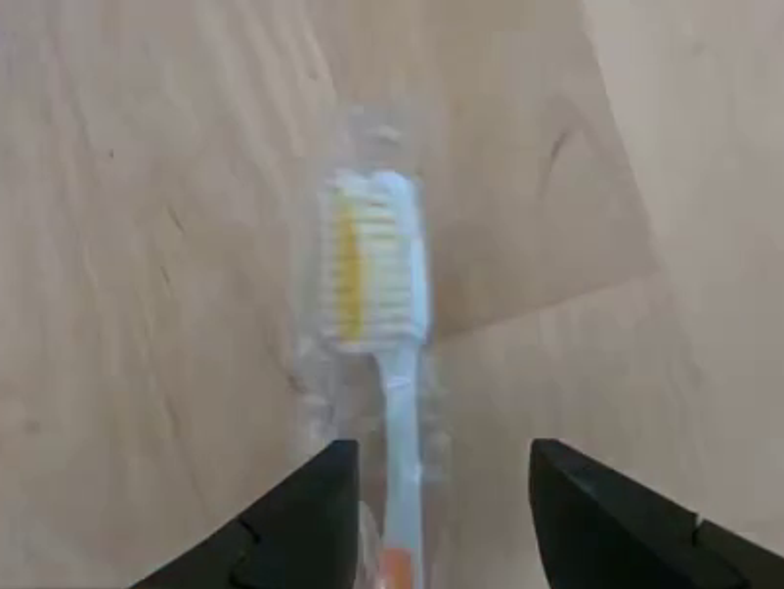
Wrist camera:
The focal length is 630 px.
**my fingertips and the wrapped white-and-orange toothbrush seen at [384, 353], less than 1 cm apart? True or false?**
False.

